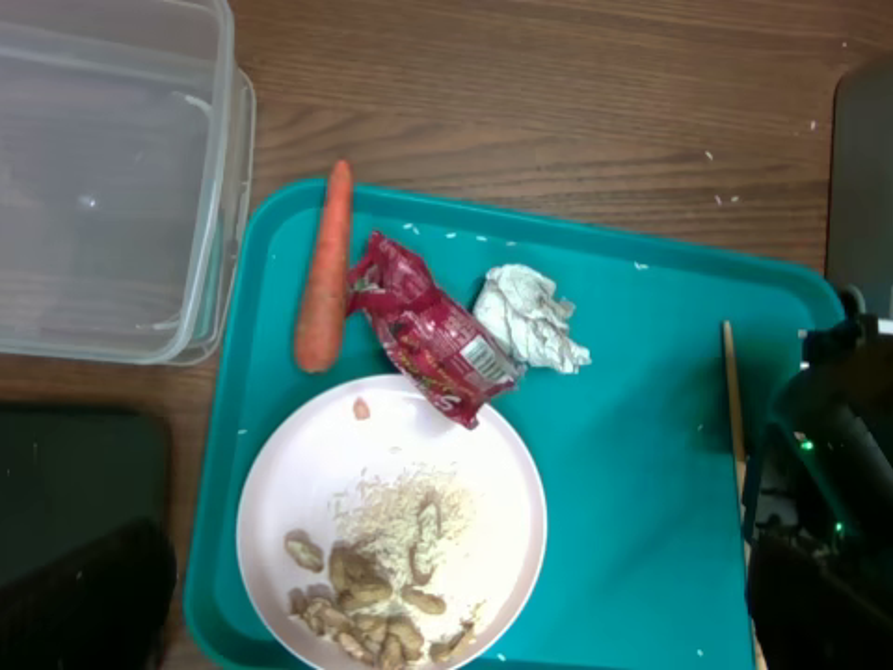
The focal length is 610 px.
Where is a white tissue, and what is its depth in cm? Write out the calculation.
Pixel: (521, 315)
Edge pixels: (489, 271), (575, 369)
Span in the image = √((575 - 489)² + (369 - 271)²) = 130 px
Real span ≈ 7.9 cm
Depth = focal length · real span / span in the image = 610 · 7.9 / 130 = 37.1 cm
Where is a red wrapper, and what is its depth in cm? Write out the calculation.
Pixel: (443, 350)
Edge pixels: (362, 261), (488, 400)
Span in the image = √((488 - 362)² + (400 - 261)²) = 188 px
Real span ≈ 11.5 cm
Depth = focal length · real span / span in the image = 610 · 11.5 / 188 = 37.3 cm
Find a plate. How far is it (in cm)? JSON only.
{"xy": [332, 449], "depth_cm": 37.5}
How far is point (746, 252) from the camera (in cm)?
43.1
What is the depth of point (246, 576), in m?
0.35
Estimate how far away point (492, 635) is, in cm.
37.2
